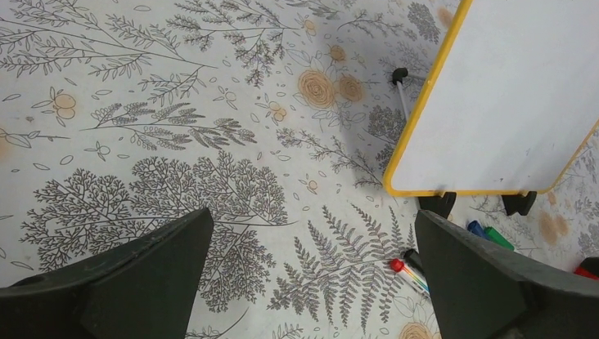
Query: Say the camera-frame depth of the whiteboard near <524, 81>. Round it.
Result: 29 cm.
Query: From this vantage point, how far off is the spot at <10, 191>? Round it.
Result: 19 cm.
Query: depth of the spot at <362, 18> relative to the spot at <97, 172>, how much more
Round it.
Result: 18 cm.
